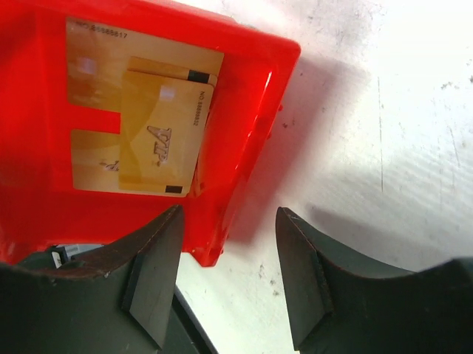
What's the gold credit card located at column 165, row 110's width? about 4.7 centimetres
